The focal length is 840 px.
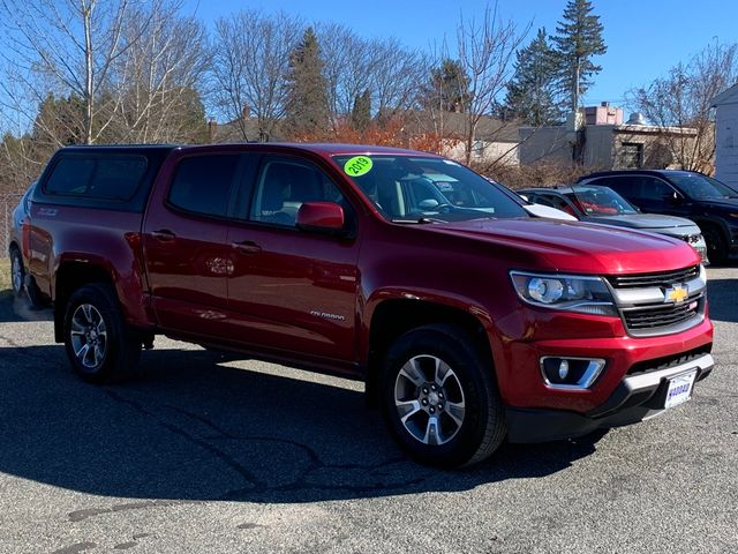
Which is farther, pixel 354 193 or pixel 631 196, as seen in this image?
pixel 631 196

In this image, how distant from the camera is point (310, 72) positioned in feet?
132

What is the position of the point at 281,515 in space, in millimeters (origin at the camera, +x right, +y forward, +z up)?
(-442, 4250, -1208)

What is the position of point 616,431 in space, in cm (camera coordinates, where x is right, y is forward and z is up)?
(164, 554, -102)

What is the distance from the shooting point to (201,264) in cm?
604

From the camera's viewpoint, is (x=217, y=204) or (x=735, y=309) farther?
(x=735, y=309)

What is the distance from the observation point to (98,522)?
417 centimetres

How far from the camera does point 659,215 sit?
14.6 m

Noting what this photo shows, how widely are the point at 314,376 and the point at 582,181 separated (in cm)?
1182

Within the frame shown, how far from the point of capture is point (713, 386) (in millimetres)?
6695

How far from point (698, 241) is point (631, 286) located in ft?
32.6

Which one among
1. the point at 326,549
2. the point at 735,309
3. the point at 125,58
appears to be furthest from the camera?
the point at 125,58

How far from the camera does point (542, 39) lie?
69.1 meters

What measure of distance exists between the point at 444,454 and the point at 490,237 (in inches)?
49.8

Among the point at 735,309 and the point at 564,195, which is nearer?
the point at 735,309

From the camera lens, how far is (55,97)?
19.4 m

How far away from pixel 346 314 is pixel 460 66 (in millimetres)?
16411

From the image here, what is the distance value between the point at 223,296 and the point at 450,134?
712 inches

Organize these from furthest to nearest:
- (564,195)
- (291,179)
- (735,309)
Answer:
(564,195), (735,309), (291,179)

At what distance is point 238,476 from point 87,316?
9.43 feet

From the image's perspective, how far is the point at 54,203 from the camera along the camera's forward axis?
24.4ft

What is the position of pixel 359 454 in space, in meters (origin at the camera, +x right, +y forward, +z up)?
(-0.06, 5.19, -1.10)

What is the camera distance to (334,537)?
3.99m
